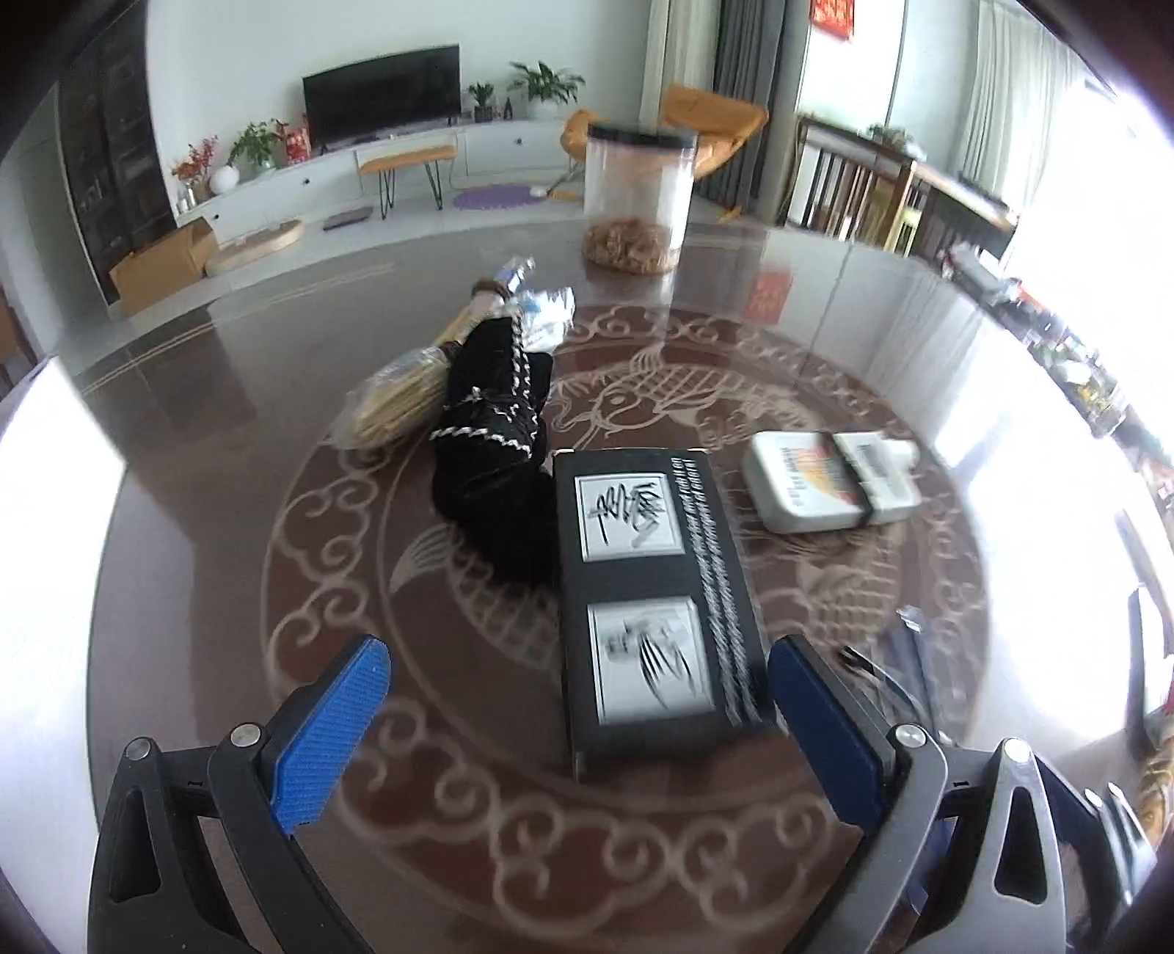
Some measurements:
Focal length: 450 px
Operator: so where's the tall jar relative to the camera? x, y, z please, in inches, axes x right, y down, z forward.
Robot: (1.8, -9.4, 11.0)
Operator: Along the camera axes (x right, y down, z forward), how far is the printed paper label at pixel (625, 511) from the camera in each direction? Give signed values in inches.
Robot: (0.6, 0.0, 5.6)
